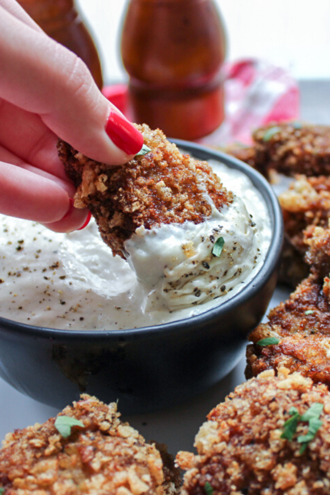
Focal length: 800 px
[request] Do you know how wide the fried steak nugget at (143, 188) is?
[reply] Maybe 43 millimeters.
[request] Can I get the width of the parsley garnish at (305, 417)?
[reply] roughly 13 millimeters
